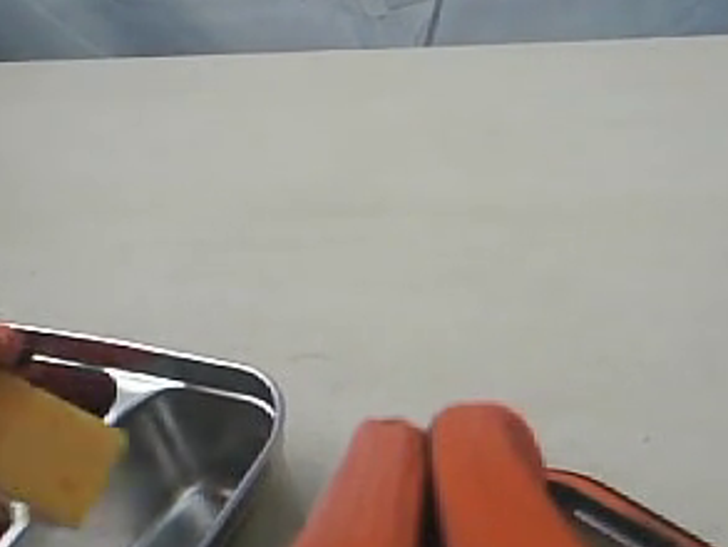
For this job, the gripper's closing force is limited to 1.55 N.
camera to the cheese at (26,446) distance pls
43.3 centimeters

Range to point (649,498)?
45.0 centimeters

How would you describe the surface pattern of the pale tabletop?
It is mostly plain, with a few faint smudges and specks.

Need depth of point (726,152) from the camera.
60.7 centimeters

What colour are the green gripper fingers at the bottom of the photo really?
Orange

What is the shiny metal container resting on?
The metal container is resting on the pale tabletop.

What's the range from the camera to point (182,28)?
91.8 centimeters

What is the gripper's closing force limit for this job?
1.55 N

